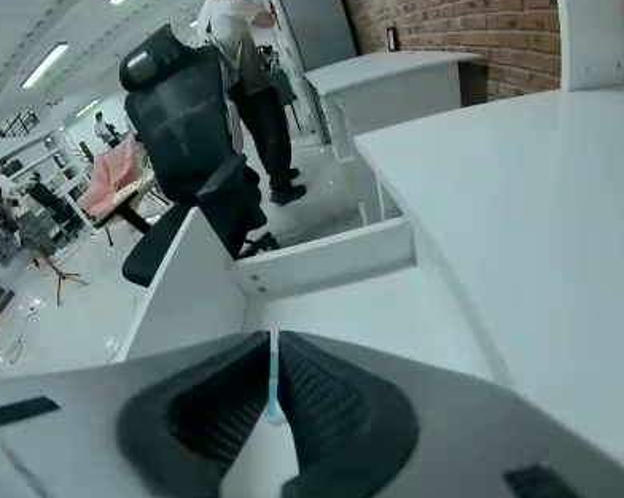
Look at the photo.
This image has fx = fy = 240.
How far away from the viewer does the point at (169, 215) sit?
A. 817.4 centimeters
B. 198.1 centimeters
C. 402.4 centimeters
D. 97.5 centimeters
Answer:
D.
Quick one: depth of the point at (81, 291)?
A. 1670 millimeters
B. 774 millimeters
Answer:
A.
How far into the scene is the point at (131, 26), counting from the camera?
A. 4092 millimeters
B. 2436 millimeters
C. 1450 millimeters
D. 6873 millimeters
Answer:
B.
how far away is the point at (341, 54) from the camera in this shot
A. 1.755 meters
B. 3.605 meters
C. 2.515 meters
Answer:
A.
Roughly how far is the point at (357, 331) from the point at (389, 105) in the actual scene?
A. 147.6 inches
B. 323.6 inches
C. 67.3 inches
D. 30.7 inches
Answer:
D.
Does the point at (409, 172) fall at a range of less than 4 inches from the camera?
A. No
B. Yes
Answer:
A.
